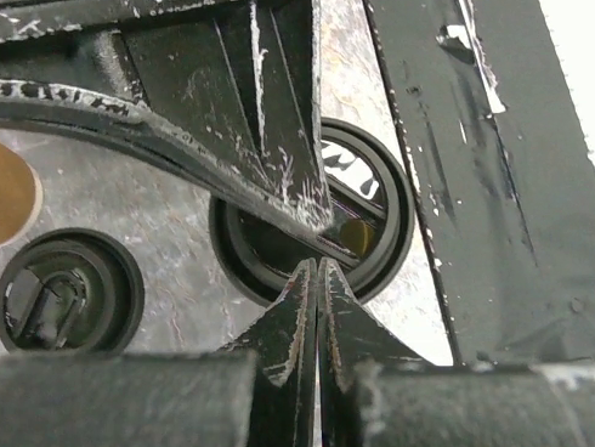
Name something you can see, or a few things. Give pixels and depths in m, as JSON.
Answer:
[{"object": "loose glossy black lid", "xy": [68, 289], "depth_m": 0.287}]

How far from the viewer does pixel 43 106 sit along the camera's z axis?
93 millimetres

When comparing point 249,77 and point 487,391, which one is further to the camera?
point 249,77

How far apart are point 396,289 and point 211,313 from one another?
0.114 meters

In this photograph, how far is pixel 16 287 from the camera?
0.944 feet

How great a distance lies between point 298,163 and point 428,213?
0.166 metres

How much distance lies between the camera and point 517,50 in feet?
0.997

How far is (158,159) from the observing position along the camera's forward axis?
0.436ft

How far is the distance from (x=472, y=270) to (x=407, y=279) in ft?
0.134

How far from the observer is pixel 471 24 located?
0.308 metres

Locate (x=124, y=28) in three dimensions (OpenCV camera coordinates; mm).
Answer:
(-37, -42, 102)

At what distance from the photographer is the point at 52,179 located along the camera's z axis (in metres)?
0.315

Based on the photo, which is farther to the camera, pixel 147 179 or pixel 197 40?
pixel 147 179

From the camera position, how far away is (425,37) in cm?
31.2

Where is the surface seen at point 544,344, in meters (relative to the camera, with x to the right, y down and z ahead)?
(0.148, 0.073, 0.278)

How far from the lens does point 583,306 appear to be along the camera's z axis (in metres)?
0.278

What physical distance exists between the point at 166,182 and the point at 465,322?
0.206 metres

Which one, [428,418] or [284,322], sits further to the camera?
[284,322]
